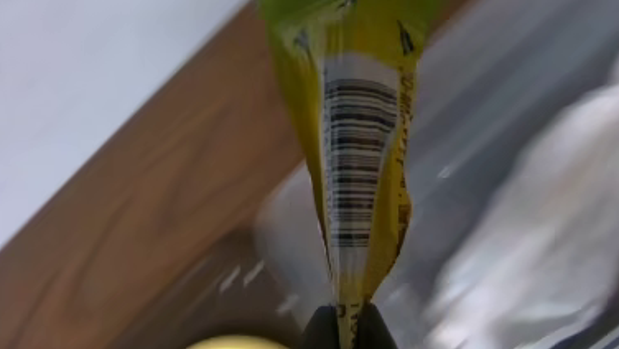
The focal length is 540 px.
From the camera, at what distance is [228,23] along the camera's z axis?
0.42 m

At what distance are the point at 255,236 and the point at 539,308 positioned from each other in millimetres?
182

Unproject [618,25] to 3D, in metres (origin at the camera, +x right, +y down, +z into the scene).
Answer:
(0.165, -0.080, 0.272)

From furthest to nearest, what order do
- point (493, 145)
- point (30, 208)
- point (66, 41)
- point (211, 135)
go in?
point (30, 208) > point (211, 135) > point (66, 41) > point (493, 145)

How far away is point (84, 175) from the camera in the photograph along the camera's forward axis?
46.5 centimetres

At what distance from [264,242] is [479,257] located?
0.14 metres

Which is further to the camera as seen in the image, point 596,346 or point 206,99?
point 206,99

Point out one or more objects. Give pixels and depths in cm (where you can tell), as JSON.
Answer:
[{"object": "crumpled white napkin", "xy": [575, 206], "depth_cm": 25.8}, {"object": "green-and-yellow wrapper", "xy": [353, 144]}]

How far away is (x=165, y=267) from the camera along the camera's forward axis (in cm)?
39.6

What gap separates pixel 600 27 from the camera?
10.94 inches

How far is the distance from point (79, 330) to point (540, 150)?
356 mm

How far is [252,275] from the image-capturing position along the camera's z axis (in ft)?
1.15

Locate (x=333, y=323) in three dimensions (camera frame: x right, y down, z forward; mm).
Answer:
(4, 24, 87)

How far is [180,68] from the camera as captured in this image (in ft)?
1.43

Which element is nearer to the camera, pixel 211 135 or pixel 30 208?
pixel 211 135

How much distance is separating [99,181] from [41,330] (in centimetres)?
12.5

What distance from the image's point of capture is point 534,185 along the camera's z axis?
0.27m

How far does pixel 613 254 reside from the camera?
0.25 meters
